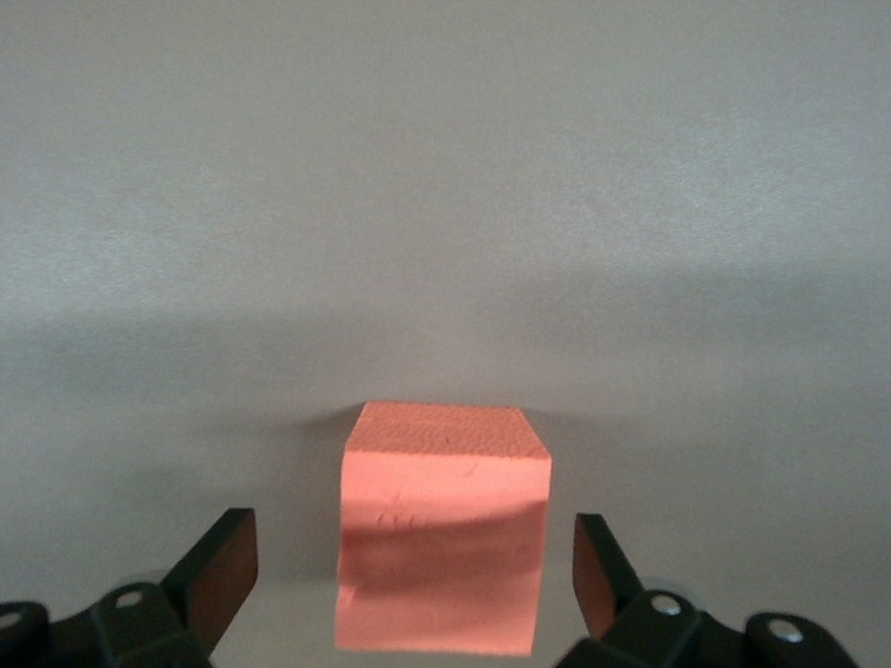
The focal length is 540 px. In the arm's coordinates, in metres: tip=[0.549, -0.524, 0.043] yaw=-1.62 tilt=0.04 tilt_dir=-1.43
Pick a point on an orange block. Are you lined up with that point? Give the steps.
Orange block: at (443, 483)
Going straight down, the gripper lands at: (416, 543)
Gap right in the image ≈ 0.009 m
Gap up in the image ≈ 0.022 m
Image right, in the arm's axes = (cos(yaw), sin(yaw)) = (cos(-1.62), sin(-1.62)) = (-0.049, -0.999)
Image up, in the arm's axes = (-sin(yaw), cos(yaw)) = (0.999, -0.049)
Move = gap right · image right + gap up · image up = 0.009 · (-0.049, -0.999) + 0.022 · (0.999, -0.049) = (0.022, -0.010) m
Target = tip + move = (0.549, -0.524) + (0.022, -0.010) = (0.571, -0.534) m
Distance to move = √(0.022² + (-0.010)²) = 0.024 m
Lined up (within 0.02 m)? 0.024 ≥ 0.02, so no
